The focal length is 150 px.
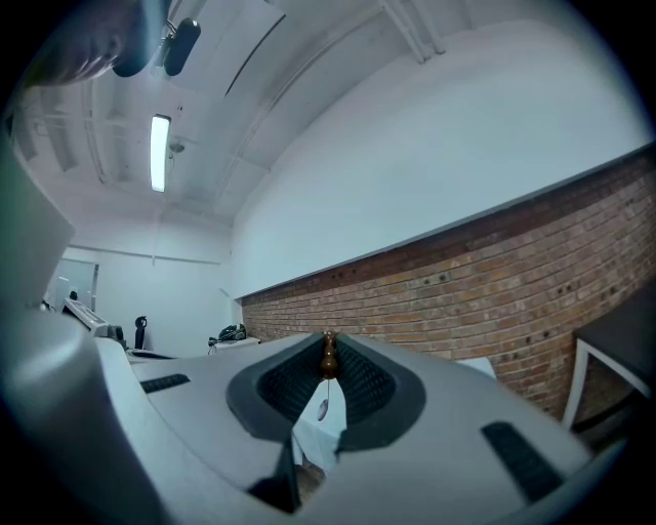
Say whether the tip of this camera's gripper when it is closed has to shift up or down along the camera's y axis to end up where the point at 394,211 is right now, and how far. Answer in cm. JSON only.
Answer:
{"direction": "up", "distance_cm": 30.3}

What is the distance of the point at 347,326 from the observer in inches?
41.15

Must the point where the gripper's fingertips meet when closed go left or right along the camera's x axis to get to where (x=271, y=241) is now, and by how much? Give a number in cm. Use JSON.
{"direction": "left", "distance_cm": 64.0}

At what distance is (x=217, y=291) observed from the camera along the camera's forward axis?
99.92 inches

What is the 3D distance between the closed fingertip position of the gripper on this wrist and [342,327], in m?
1.069

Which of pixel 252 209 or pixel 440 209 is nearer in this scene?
pixel 440 209

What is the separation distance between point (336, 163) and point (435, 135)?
69.6 centimetres

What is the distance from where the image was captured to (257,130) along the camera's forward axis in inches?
55.18

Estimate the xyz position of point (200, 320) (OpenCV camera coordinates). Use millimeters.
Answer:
(-2269, 1073, 2157)

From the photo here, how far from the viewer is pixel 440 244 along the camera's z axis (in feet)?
2.326

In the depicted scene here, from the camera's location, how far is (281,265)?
4.747 ft

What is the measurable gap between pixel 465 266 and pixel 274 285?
1.558 metres

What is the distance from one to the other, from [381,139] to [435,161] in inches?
15.63

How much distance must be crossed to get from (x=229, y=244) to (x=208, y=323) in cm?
162.4

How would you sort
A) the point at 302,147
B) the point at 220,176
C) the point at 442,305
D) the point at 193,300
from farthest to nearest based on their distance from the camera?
the point at 193,300, the point at 220,176, the point at 302,147, the point at 442,305

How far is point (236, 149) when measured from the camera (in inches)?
62.09

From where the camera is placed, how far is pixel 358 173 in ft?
3.051

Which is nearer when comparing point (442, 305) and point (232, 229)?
point (442, 305)

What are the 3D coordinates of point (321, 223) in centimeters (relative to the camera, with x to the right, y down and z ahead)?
(-6.0, -26.9, 112.0)

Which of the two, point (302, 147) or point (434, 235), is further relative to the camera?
point (302, 147)

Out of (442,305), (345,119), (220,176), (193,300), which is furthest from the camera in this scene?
(193,300)

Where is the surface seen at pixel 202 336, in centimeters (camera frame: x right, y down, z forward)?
(-221.1, 134.8, 208.5)

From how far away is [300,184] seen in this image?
1.364m

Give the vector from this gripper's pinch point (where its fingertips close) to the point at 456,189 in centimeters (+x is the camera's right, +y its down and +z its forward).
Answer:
(58.5, -37.3, 44.6)

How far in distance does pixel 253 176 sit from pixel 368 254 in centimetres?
220.7

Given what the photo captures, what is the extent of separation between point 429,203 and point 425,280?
0.394 meters

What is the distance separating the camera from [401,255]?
851 mm
